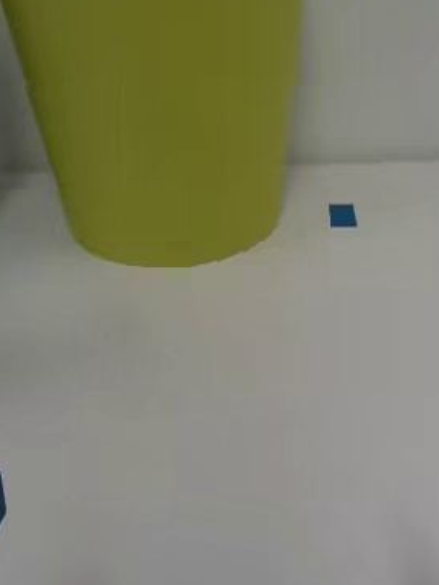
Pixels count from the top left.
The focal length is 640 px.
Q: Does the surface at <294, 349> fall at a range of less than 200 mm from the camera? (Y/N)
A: N.
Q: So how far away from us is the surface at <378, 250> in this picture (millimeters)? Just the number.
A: 419
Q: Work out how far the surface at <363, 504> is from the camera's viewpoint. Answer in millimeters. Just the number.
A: 253
